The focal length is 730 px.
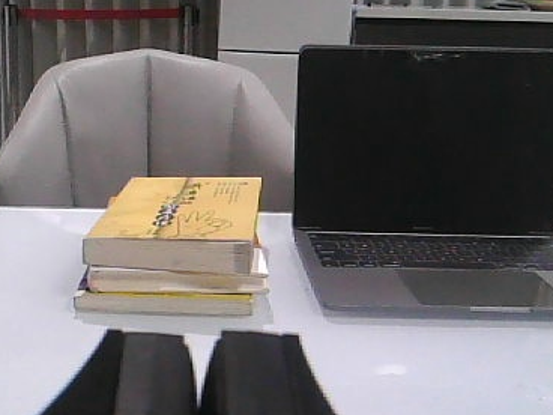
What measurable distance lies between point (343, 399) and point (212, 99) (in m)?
0.75

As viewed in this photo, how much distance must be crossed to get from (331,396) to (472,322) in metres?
0.19

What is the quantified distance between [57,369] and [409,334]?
28.5cm

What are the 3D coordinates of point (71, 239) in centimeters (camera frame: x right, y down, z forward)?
(-22.4, 3.5, 78.9)

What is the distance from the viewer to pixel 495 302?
0.67 metres

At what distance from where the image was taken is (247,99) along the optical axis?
118.4 cm

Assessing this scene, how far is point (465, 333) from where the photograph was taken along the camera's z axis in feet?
2.07

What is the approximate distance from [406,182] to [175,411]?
0.77 metres

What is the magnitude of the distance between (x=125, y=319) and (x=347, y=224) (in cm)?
31.9

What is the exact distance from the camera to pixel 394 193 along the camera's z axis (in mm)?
847

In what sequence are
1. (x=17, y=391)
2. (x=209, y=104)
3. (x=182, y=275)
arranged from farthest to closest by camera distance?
(x=209, y=104) > (x=182, y=275) > (x=17, y=391)

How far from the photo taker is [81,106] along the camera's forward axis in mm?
1137

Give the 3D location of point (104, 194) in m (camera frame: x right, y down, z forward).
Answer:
(-0.274, -0.021, 1.153)

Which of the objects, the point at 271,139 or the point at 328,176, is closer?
the point at 328,176

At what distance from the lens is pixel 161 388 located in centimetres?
10.0

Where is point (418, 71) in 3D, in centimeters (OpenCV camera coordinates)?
(15.4, -14.9, 83.4)

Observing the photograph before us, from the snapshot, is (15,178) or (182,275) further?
(15,178)

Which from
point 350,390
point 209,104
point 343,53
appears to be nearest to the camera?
point 350,390

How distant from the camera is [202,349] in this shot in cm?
57.1

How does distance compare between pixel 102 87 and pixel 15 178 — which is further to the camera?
pixel 102 87

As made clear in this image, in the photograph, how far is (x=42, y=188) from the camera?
3.532ft

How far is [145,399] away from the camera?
0.10 meters

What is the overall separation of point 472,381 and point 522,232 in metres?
0.36
